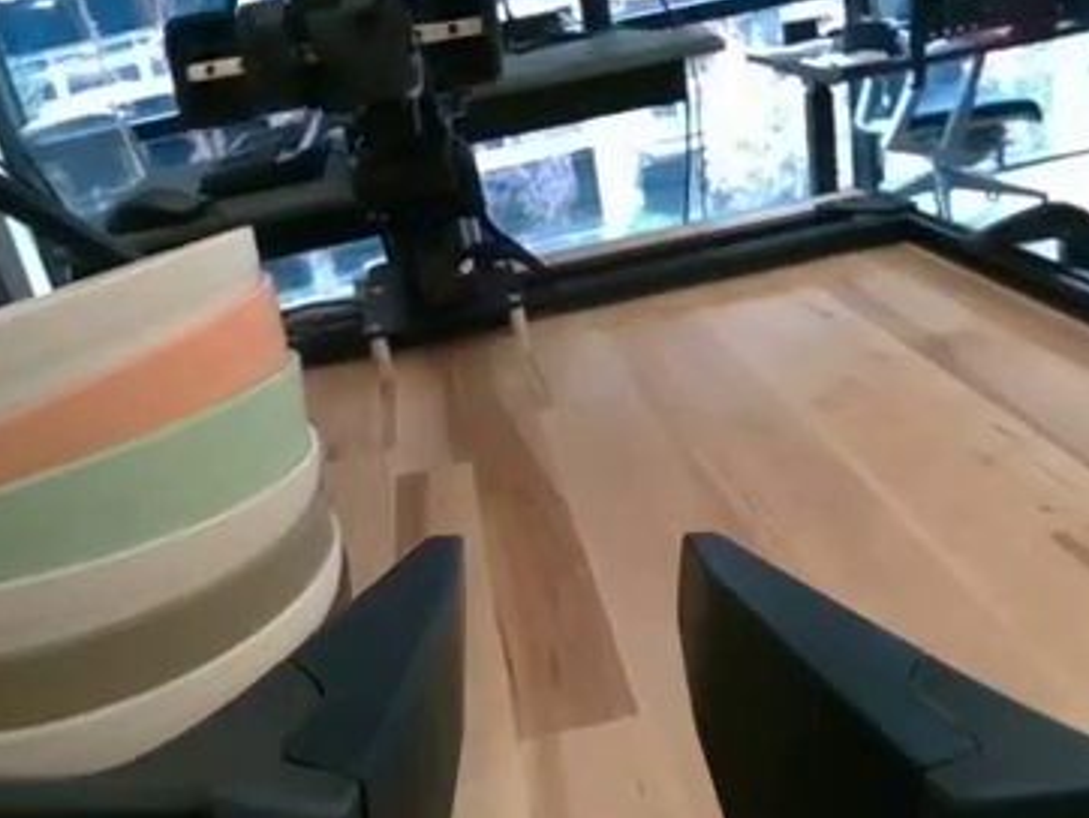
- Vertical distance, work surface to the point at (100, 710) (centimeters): 9.3
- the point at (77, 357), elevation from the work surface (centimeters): 18.0
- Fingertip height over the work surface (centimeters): 18.1
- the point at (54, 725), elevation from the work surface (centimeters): 9.3
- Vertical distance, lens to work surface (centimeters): 24.3
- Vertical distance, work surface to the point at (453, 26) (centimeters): 22.1
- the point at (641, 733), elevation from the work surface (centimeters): 0.0
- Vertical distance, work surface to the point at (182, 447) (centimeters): 14.9
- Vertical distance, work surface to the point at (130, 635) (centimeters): 11.0
